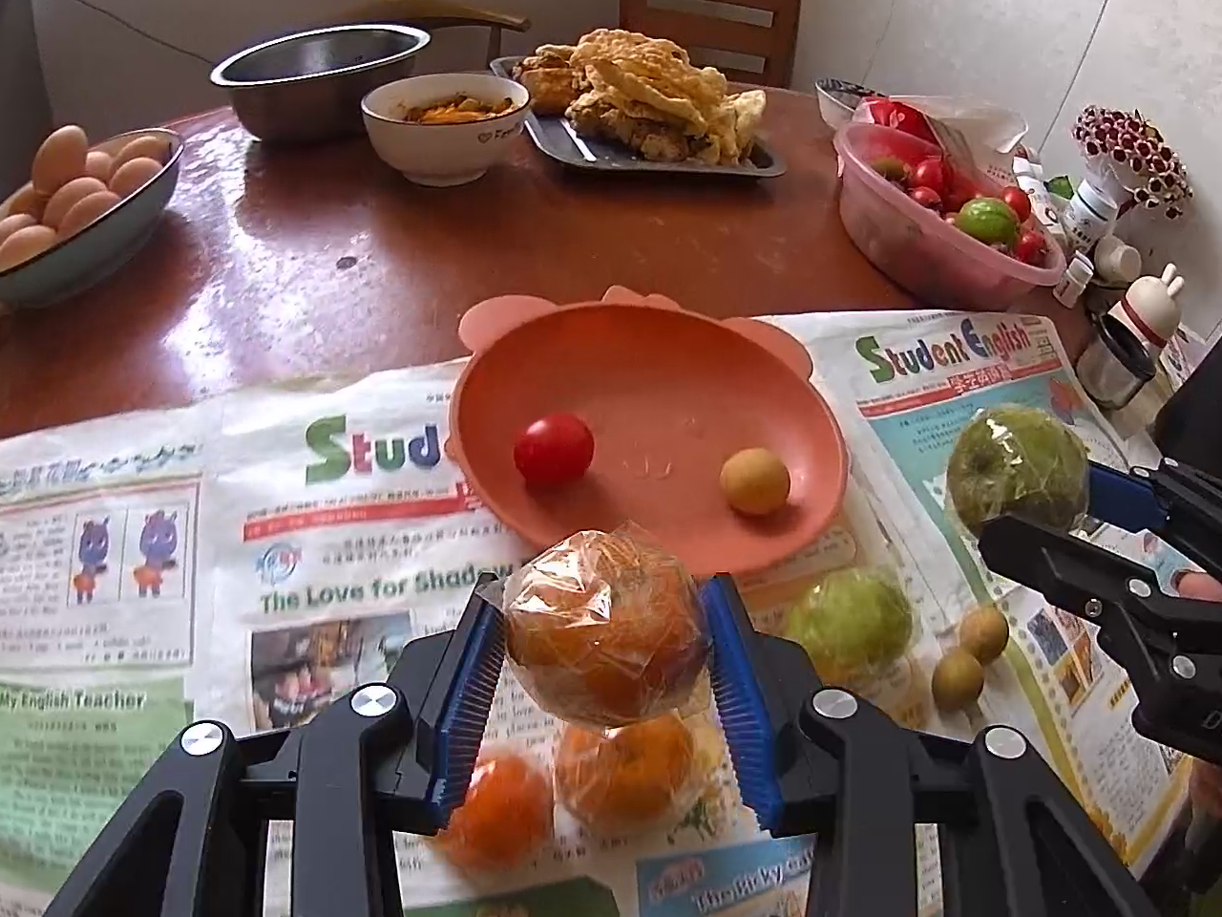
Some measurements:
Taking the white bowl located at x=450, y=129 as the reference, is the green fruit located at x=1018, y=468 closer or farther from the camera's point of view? Closer
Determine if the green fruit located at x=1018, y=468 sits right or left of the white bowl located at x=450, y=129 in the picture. Right
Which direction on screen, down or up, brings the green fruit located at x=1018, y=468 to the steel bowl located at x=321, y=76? Up
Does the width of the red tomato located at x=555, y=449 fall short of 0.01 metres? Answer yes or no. No
